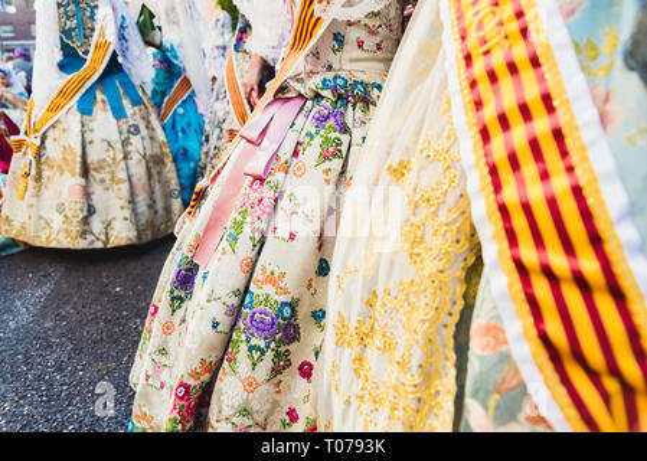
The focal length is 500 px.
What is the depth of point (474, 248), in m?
0.78
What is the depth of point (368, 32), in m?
1.13
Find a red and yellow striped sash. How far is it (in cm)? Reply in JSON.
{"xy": [59, 105], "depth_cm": 218.7}
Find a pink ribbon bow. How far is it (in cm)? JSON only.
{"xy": [248, 164], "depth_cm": 118.3}
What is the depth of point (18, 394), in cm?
150.8
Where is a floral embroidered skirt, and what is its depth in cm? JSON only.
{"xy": [254, 290], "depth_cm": 110.3}
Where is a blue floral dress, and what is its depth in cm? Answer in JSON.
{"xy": [179, 120], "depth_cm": 287.2}
